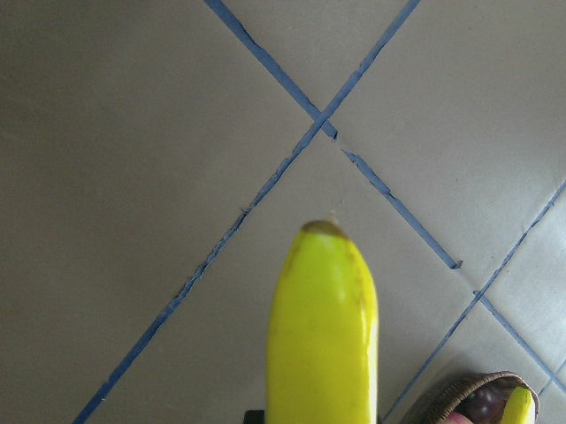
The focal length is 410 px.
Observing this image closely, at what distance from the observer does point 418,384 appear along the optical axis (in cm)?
60.9

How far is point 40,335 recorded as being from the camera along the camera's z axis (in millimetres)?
333

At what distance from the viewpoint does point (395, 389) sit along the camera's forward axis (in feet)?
1.921

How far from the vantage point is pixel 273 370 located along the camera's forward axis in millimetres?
138

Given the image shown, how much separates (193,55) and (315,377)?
10.46 inches

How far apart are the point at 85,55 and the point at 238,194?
16.0 cm

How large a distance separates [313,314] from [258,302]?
300mm

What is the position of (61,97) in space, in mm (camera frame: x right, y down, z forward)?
(-154, -81, 286)

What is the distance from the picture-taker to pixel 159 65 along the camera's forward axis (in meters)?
0.308

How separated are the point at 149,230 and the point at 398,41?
0.291 meters

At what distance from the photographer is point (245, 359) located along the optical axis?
44.1 centimetres

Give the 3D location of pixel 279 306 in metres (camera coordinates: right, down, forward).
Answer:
(-0.001, 0.031, 0.139)

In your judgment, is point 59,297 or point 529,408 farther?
point 529,408

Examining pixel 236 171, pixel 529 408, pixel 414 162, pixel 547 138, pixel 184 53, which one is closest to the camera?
pixel 184 53

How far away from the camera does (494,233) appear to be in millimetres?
569

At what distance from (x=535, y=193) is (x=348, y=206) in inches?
12.76

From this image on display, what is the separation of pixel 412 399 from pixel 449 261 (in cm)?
22.8

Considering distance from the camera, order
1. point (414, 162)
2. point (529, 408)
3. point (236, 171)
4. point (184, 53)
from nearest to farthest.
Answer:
point (184, 53), point (236, 171), point (414, 162), point (529, 408)

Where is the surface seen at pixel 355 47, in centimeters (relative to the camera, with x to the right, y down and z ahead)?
(6.5, -15.3, 37.6)

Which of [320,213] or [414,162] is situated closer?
[320,213]

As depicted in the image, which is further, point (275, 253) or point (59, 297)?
point (275, 253)

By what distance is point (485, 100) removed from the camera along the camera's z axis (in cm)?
47.5

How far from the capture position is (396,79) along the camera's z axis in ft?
1.343
